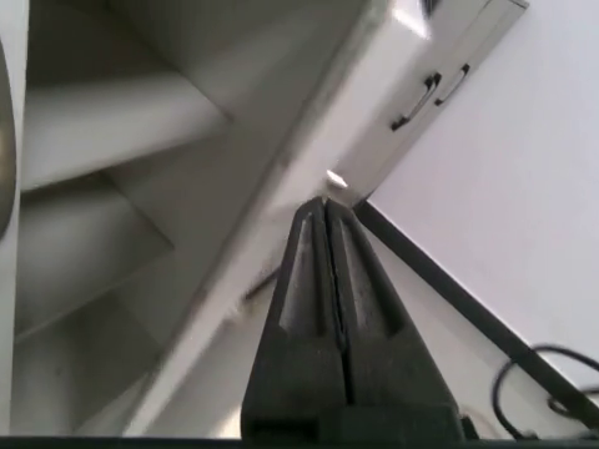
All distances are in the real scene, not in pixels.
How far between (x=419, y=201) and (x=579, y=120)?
343mm

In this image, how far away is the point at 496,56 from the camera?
76.9cm

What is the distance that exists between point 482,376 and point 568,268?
331 millimetres

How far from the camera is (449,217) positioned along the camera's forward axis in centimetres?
93.9

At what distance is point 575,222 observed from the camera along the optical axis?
80.7 centimetres

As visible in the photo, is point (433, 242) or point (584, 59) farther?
point (433, 242)

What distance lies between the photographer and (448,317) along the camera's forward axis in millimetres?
1025

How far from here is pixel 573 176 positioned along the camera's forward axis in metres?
0.782

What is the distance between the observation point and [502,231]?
887 millimetres

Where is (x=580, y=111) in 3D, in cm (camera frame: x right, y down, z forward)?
(51.0, -20.5, 73.9)

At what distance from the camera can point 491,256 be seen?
0.920 meters

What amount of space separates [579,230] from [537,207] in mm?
88

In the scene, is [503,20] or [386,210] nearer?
[503,20]

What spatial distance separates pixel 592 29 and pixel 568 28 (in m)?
0.035

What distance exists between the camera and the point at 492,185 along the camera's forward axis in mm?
864

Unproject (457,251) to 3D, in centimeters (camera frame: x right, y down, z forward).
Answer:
(37.0, 6.3, 95.7)

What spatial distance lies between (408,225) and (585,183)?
366 millimetres

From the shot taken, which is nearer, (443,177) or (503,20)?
(503,20)

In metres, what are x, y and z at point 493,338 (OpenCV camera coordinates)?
(0.474, 0.279, 0.992)

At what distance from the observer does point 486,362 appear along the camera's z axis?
39.33 inches

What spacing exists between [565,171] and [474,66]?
10.67 inches
